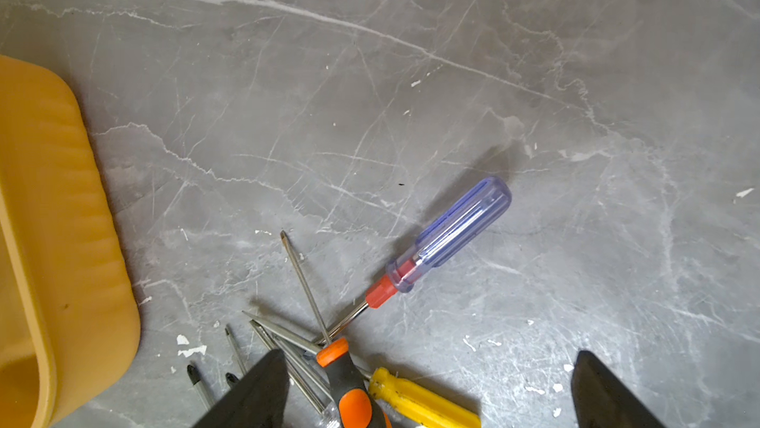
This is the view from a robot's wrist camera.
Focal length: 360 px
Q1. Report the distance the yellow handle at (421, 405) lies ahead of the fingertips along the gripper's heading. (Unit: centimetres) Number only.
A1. 6.2

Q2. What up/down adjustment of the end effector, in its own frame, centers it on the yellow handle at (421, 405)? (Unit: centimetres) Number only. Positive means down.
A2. 11.8

